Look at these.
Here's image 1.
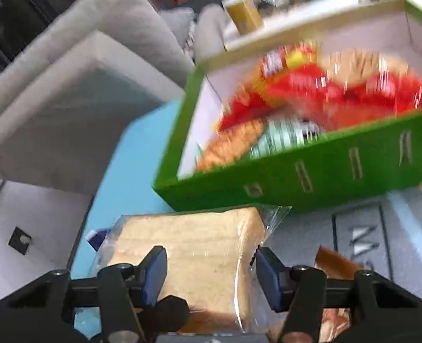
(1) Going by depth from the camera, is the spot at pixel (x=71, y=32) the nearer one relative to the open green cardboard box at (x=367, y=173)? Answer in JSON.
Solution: {"answer": false}
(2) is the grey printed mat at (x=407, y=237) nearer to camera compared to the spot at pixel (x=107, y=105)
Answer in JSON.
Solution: {"answer": true}
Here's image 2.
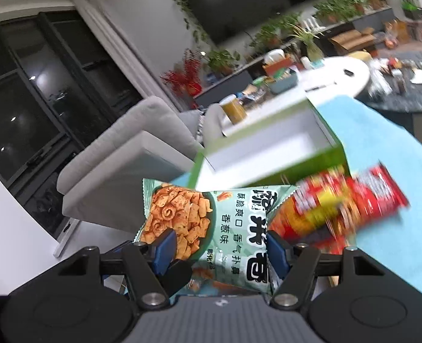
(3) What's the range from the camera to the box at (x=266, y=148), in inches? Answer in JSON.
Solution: {"answer_in": 19.1}
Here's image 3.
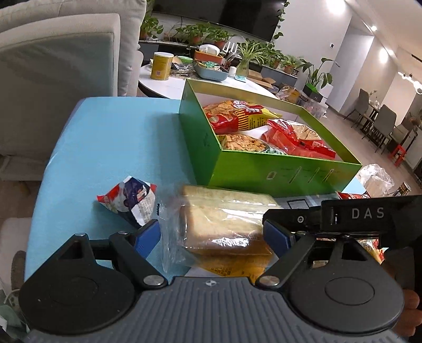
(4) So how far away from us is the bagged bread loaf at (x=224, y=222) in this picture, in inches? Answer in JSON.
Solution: {"answer_in": 5.9}
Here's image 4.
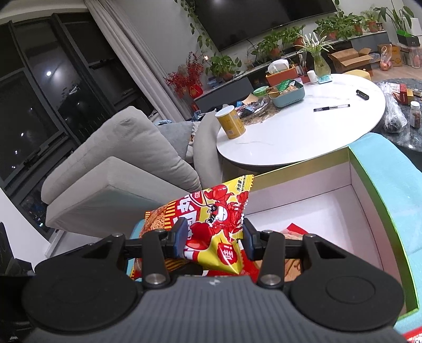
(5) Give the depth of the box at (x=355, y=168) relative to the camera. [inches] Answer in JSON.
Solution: {"answer_in": 7.5}
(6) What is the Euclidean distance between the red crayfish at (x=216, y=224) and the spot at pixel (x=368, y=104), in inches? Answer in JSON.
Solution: {"answer_in": 26.5}
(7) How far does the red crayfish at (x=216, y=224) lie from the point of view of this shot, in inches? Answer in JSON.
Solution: {"answer_in": 5.3}
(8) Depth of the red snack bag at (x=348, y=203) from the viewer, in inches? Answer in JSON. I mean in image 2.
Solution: {"answer_in": 8.4}
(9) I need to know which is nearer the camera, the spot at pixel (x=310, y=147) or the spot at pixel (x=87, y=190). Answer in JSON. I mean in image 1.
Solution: {"answer": "spot at pixel (x=310, y=147)"}
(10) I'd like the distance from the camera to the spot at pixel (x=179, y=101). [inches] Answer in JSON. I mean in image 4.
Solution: {"answer_in": 86.0}
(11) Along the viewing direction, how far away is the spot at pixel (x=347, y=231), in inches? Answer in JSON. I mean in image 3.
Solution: {"answer_in": 3.5}
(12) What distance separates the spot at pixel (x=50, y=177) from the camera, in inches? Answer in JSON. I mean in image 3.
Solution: {"answer_in": 6.5}
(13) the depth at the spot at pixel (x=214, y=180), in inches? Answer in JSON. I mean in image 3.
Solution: {"answer_in": 7.6}
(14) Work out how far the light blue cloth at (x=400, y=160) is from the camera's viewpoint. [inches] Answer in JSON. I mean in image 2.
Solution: {"answer_in": 9.5}
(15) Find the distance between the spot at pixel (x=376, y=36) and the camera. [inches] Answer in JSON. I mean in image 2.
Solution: {"answer_in": 59.8}
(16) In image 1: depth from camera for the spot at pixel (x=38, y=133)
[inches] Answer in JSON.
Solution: {"answer_in": 19.9}
